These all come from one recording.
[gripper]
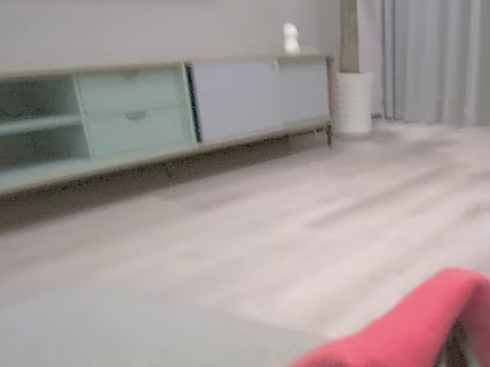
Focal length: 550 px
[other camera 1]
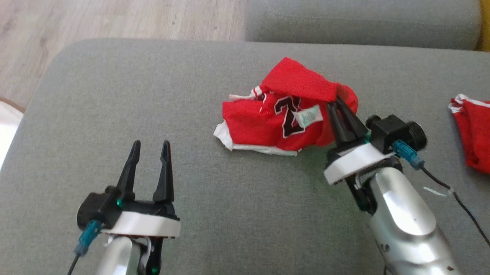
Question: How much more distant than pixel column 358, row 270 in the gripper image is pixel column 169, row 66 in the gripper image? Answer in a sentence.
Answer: Compared with pixel column 358, row 270 in the gripper image, pixel column 169, row 66 in the gripper image is farther from the lens by 3.0 feet.

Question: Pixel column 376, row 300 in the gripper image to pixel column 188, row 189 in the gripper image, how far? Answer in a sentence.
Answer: The real-world distance between pixel column 376, row 300 in the gripper image and pixel column 188, row 189 in the gripper image is approximately 4.3 feet.

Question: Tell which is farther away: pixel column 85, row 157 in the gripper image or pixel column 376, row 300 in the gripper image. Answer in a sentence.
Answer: For pixel column 85, row 157 in the gripper image versus pixel column 376, row 300 in the gripper image, the deeper object is pixel column 85, row 157 in the gripper image.

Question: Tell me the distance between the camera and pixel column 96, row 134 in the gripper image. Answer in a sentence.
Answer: As far as I can tell, pixel column 96, row 134 in the gripper image is 7.3 feet from the camera.

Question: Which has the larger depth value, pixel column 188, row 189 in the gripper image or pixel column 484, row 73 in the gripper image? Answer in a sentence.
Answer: Comparing how far pixel column 188, row 189 in the gripper image and pixel column 484, row 73 in the gripper image are from the camera, the farther is pixel column 484, row 73 in the gripper image.

